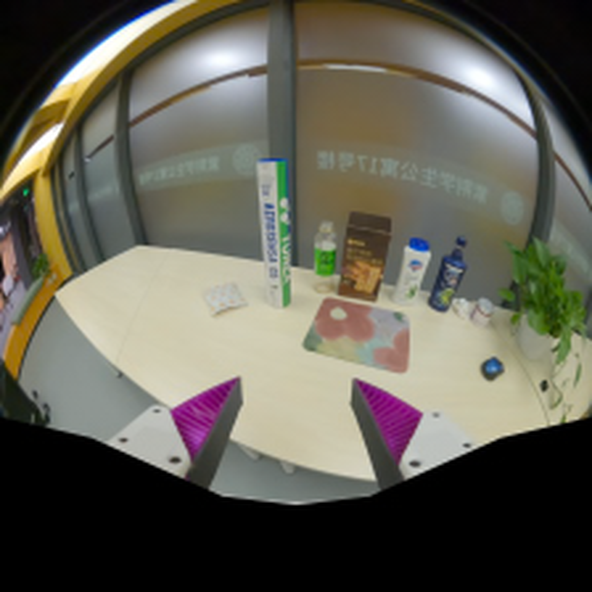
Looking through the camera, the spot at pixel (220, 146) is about 69.6 centimetres away.
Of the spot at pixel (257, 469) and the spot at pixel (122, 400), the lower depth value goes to the spot at pixel (257, 469).
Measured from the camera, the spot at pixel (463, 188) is 53.3 centimetres away.
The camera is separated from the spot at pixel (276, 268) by 56.4 centimetres.
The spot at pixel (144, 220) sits 105.2 centimetres from the camera.
